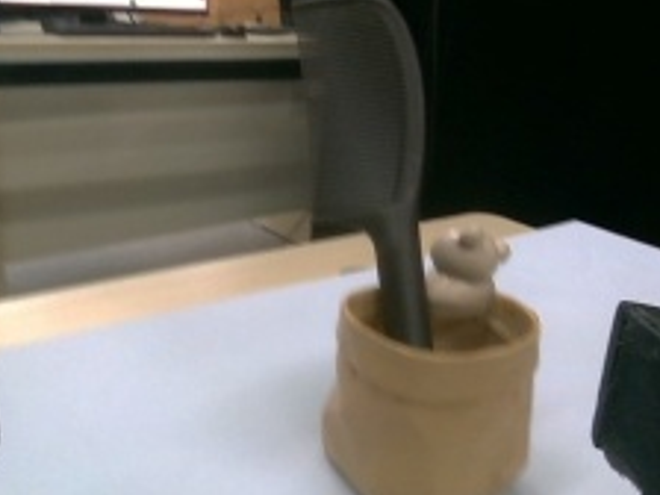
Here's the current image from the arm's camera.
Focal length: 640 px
Query: Of point (x=520, y=89) and point (x=272, y=390), which one is farther from the camera?
Result: point (x=520, y=89)
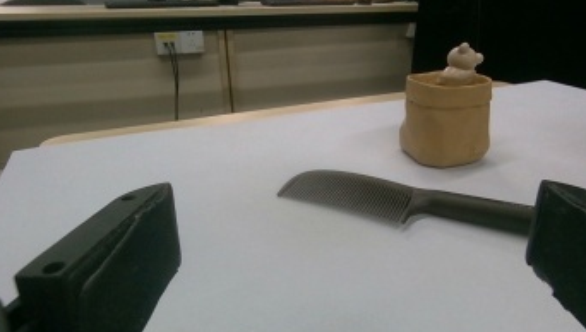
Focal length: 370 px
Query: Of point (x=269, y=132) and point (x=511, y=35), which one is farther from the camera?
Result: point (x=511, y=35)
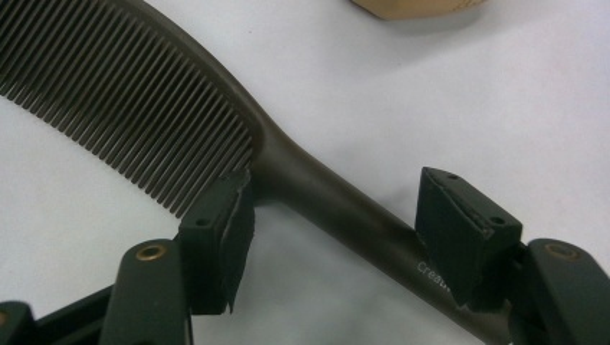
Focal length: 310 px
Query: Of point (x=504, y=318) and point (x=196, y=272), which one is farther from the camera?
Result: point (x=504, y=318)
